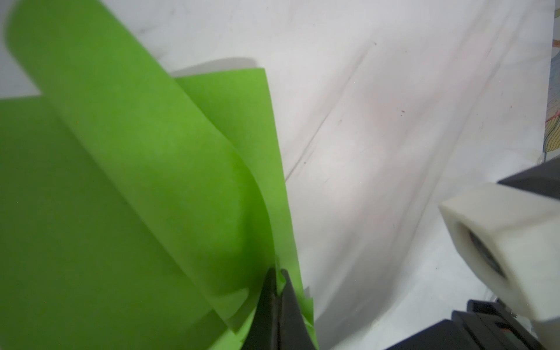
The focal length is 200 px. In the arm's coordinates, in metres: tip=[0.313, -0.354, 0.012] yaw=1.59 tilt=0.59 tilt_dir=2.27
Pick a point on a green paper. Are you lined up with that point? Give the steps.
Green paper: at (170, 162)
Where the gripper would land: (271, 279)
Gap right in the picture: about -0.042 m
Gap up in the picture: about 0.056 m
Picture right, in the arm's axes = (cos(yaw), sin(yaw)) = (cos(1.59), sin(1.59)) = (-0.019, 1.000)
Picture up, in the arm's axes = (-sin(yaw), cos(yaw)) = (-1.000, -0.019)
Move = gap right * picture right + gap up * picture up = -0.042 * (-0.019, 1.000) + 0.056 * (-1.000, -0.019) = (-0.055, -0.043) m
Goal = tip + move = (0.313, -0.354) + (-0.055, -0.043) = (0.258, -0.397) m
Distance to move = sqrt((-0.055)^2 + (-0.043)^2) = 0.070 m
Lined up (within 0.02 m)? 0.070 >= 0.02, so no
